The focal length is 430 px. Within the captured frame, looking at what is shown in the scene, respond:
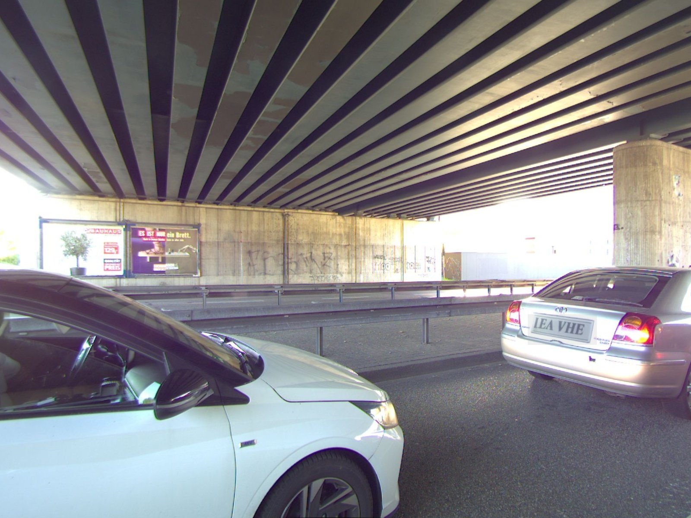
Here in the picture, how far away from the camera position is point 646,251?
12344 millimetres

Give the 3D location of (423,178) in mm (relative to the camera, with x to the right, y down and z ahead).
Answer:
(4229, -4239, 23485)

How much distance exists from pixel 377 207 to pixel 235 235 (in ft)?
37.6

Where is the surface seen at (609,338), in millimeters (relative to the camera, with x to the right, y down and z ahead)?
(2456, 715, 4022)

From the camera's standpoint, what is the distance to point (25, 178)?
63.0 ft

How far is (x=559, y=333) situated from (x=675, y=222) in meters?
11.6

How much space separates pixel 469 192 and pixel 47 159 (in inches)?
796

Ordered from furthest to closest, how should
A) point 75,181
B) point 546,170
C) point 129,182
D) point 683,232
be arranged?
point 129,182
point 75,181
point 546,170
point 683,232

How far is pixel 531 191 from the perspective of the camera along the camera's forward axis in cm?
2411

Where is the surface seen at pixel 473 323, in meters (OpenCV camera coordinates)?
(2.68, 1.30, 8.96)

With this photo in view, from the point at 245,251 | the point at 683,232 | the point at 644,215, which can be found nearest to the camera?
the point at 644,215

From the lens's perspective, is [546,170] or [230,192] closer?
[546,170]

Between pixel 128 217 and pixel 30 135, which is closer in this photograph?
pixel 30 135

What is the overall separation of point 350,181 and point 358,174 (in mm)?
2006

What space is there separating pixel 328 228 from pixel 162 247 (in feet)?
35.4

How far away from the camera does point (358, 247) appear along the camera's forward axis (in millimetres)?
30530

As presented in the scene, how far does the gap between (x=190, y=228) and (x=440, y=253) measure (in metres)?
20.1

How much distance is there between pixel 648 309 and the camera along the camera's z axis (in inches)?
162

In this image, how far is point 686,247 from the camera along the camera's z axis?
44.2 feet

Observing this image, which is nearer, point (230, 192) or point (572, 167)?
point (572, 167)

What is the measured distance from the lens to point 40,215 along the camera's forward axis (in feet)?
65.7

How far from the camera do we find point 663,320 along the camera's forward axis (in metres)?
4.08

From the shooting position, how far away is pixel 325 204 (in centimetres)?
2944
